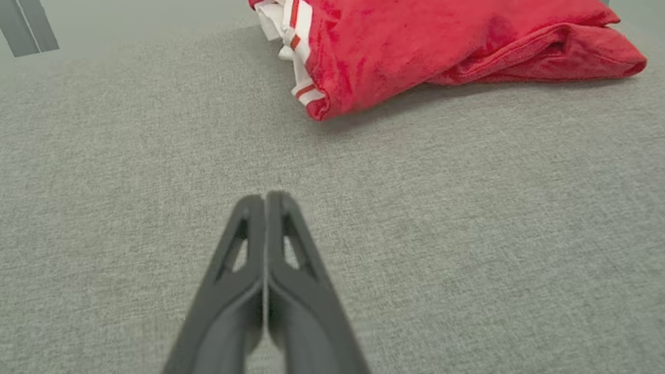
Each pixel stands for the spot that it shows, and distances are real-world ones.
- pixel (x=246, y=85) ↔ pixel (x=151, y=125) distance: 6.9 centimetres
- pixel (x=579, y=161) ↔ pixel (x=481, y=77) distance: 7.1 centimetres
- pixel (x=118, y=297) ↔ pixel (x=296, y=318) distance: 15.0 centimetres
